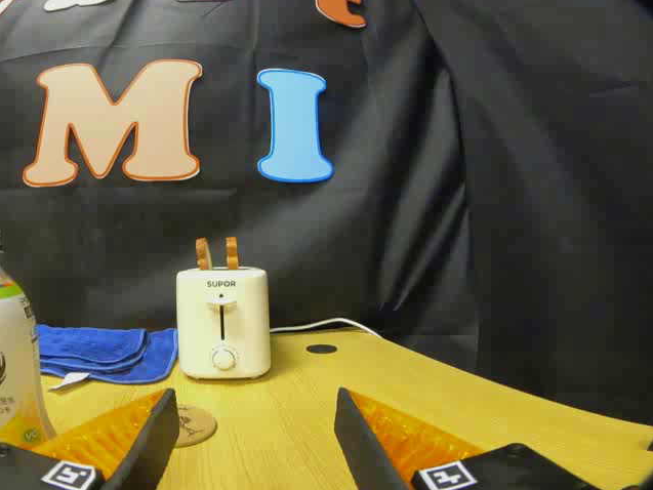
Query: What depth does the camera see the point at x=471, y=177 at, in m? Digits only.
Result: 0.803
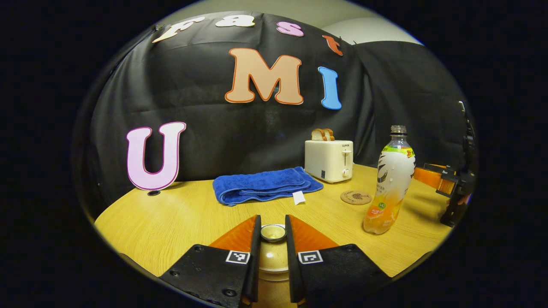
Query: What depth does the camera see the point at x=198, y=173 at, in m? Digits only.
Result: 0.543
